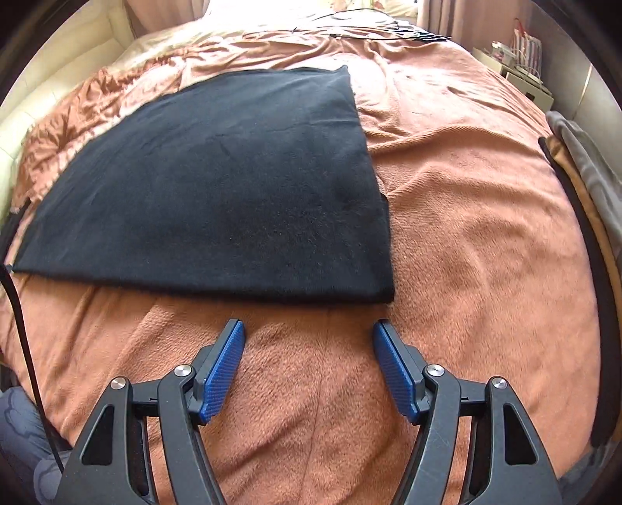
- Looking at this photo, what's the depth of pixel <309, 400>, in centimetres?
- About 11.4 cm.
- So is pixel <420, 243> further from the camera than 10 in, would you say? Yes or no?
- No.
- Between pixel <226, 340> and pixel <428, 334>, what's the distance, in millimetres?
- About 107 mm.
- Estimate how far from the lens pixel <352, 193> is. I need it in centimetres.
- About 15.3 cm.
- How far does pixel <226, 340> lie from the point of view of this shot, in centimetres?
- About 9.9 cm.
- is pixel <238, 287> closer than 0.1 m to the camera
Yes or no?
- No.
